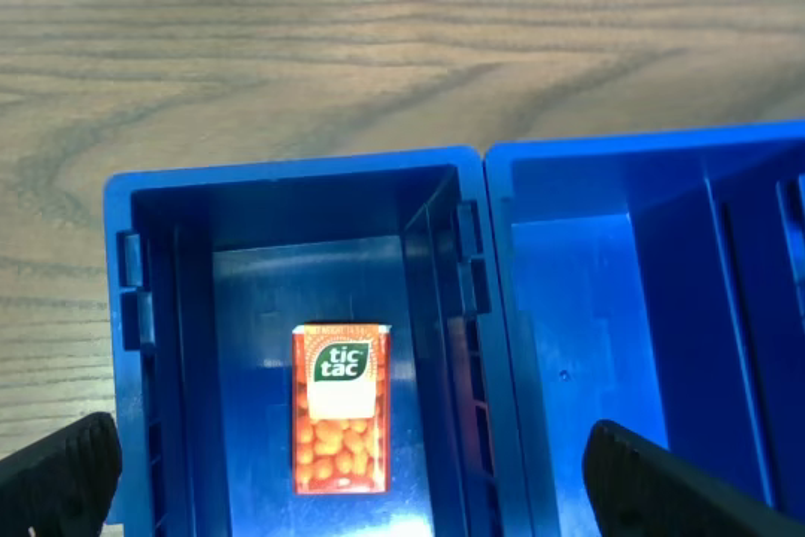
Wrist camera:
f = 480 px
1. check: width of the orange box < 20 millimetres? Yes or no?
no
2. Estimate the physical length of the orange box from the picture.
53 millimetres
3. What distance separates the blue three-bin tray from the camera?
208 millimetres
